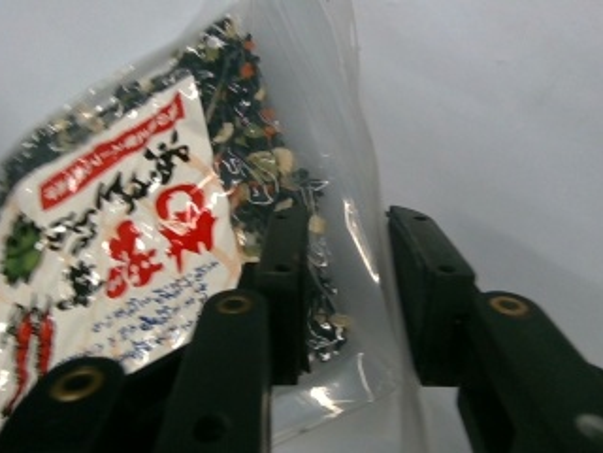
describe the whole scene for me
A clear plastic bag of dark dried flakes mixed with orange and pale bits lies on a plain whitish surface. It has a light label with red, black and blue writing and a picture of red chili peppers. Two black gripper jaws come in from the bottom of the view, one on each side of the bag's edge.

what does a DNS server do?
It translates domain names into IP addresses so computers can find each other on a network.

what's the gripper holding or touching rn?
The edge of a clear plastic bag is between the jaws, though it's hard to tell if they're gripping it yet.

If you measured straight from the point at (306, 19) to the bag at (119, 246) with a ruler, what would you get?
About 0.119 m.

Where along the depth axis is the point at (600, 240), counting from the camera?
About 0.116 m.

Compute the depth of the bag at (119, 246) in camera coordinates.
About 0.150 m.

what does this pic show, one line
A black two-jaw gripper at the edge of a clear packet of dried food with a colourful label, on a whitish surface.

